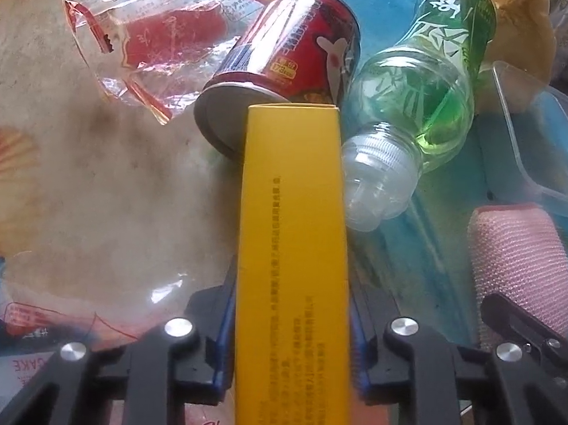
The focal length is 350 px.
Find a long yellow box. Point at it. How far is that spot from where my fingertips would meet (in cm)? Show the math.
Where the fingertips would meet: pixel (292, 268), depth: about 13.1 cm
Long yellow box: pixel (292, 275), depth: about 8.9 cm
Ahead = object depth - fingertip depth = 8.9 - 13.1 = -4.2 cm
Right of the fingertips: about 0.0 cm
Down from the fingertips: about -0.9 cm
Distance = sqrt(ahead^2 + right^2 + down^2) = sqrt((-4.2)^2 + 0.0^2 + (-0.9)^2) = 4.3 cm
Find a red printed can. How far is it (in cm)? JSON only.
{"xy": [298, 54], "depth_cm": 14.7}
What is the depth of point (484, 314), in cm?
15.7
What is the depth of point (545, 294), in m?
0.16
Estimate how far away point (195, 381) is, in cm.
6.4
